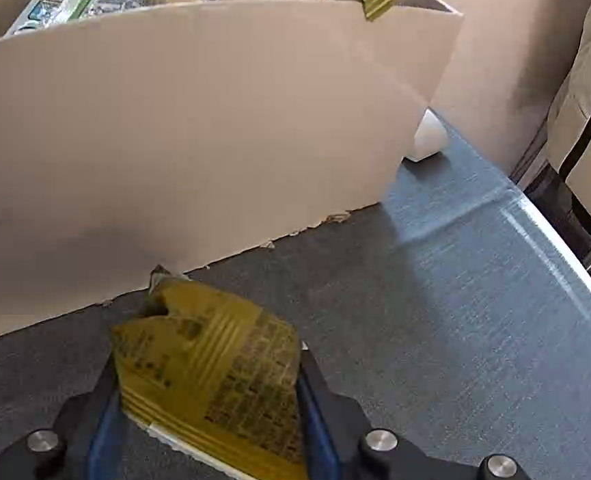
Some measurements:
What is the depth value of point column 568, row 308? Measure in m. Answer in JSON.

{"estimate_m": 0.238}

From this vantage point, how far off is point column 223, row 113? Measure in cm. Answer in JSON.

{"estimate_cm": 12.5}

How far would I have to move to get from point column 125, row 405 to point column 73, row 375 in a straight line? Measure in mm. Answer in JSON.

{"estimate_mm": 66}

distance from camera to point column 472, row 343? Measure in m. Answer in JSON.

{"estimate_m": 0.199}

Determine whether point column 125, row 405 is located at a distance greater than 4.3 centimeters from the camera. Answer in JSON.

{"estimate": true}

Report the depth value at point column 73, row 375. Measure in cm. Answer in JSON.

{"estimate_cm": 13.8}

